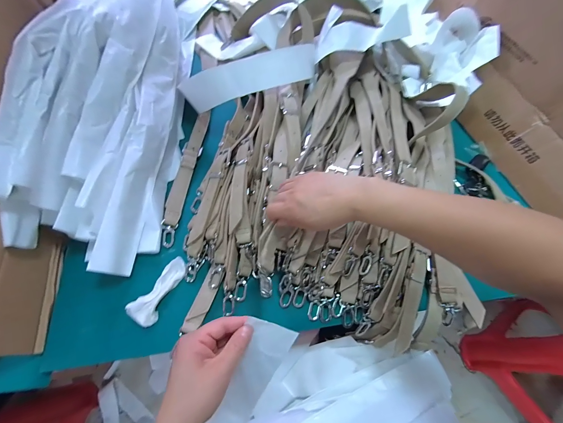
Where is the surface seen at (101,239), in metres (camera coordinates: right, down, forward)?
(-0.249, 0.039, 0.356)

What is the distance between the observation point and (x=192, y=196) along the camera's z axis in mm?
456

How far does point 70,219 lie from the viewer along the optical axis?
364 millimetres

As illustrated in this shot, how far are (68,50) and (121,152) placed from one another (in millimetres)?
165

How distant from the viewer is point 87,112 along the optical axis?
390 mm

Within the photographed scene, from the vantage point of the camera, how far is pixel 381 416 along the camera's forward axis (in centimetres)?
35.1

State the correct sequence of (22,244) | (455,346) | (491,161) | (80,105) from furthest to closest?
(455,346), (491,161), (80,105), (22,244)

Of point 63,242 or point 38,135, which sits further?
point 63,242

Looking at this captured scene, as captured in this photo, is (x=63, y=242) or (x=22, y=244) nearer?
(x=22, y=244)

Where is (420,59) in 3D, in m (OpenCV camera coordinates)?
(0.317, -0.347, 0.590)

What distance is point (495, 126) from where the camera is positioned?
578 mm

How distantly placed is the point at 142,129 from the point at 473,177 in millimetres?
635

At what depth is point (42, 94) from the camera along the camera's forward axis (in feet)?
1.14

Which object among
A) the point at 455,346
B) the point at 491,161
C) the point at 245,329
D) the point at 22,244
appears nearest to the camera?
the point at 245,329

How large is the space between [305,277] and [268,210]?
12.0 centimetres

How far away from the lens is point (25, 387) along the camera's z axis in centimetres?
32.1

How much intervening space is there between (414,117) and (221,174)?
1.392ft

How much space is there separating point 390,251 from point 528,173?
0.40 meters

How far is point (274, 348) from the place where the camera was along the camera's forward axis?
0.30 metres

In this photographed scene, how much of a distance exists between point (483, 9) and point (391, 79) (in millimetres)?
292

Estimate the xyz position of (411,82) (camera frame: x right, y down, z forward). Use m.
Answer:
(0.302, -0.298, 0.598)

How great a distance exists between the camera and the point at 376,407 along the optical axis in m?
0.36

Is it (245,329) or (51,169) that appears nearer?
(245,329)
